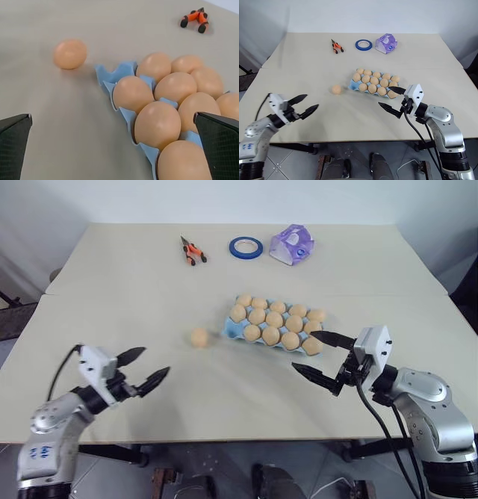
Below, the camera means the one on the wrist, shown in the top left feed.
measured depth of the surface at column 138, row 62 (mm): 375
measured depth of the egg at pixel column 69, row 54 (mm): 313
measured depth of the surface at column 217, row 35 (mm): 526
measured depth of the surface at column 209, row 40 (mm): 497
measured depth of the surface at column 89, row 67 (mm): 341
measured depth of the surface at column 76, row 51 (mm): 316
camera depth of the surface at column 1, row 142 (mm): 69
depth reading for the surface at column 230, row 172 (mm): 78
